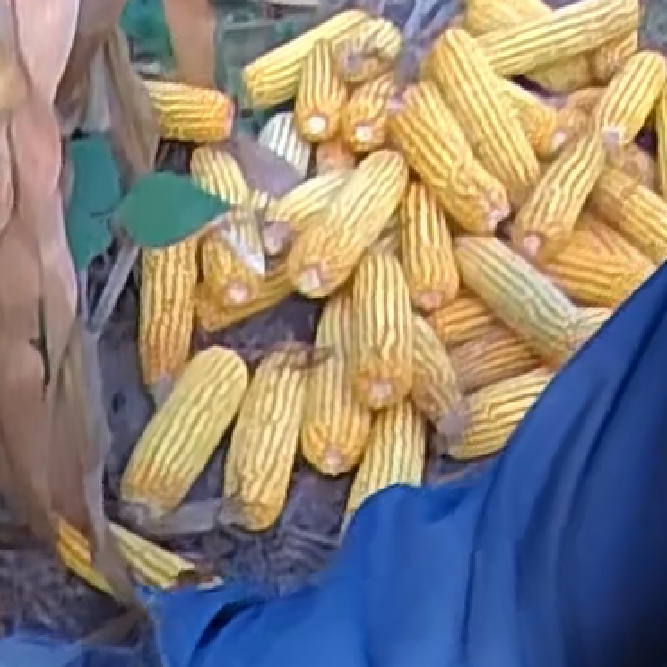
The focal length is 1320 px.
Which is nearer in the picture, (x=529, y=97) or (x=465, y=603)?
(x=465, y=603)

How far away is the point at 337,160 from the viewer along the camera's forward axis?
147.3 centimetres

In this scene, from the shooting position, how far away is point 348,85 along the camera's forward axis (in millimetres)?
1491

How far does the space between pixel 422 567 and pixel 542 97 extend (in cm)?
120.9

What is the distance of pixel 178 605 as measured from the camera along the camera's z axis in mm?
442

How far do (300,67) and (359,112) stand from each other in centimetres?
15.3

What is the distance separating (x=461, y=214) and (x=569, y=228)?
10.7 cm

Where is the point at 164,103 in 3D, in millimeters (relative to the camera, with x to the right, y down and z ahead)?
(-180, -243, 1401)

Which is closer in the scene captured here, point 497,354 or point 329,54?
point 497,354

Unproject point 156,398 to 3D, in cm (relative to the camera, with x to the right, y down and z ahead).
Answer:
(-16.6, 6.2, 123.3)

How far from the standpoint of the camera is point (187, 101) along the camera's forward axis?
4.652ft

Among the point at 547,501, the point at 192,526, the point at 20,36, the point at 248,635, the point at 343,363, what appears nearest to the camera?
the point at 547,501

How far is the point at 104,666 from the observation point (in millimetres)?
437

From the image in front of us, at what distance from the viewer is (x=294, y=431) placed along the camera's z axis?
117.0cm

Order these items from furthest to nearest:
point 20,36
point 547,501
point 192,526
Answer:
point 192,526 > point 20,36 > point 547,501

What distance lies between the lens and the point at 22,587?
1040mm

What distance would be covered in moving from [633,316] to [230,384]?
84.3cm

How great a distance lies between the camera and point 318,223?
4.265 ft

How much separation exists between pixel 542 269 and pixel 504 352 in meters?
0.12

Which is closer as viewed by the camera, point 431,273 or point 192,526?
point 192,526

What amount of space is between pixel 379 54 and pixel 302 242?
0.38 metres

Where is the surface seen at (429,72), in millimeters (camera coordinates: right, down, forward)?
(103, -282, 1446)

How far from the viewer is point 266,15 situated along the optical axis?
5.639 ft
